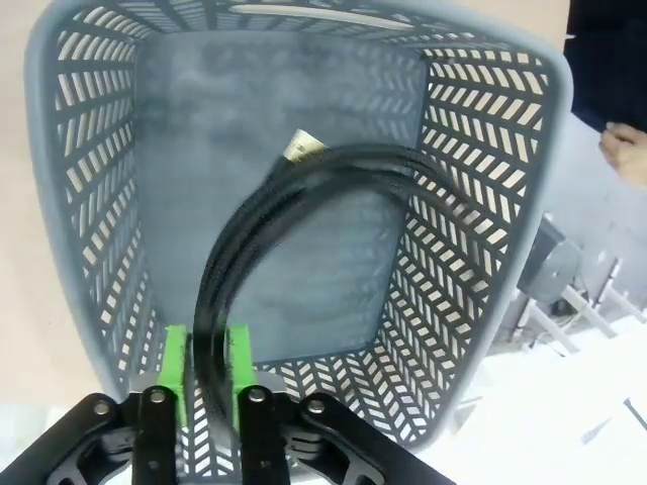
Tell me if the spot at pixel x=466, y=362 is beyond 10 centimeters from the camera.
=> yes
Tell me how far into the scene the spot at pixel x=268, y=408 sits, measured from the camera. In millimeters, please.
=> ~90 millimeters
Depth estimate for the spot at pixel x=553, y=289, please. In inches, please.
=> ~48.2 inches
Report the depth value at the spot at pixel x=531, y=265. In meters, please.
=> ~1.191 meters
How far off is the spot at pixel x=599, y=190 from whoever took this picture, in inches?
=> ~59.4 inches
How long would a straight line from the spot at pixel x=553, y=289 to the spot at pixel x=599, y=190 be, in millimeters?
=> ~774 millimeters
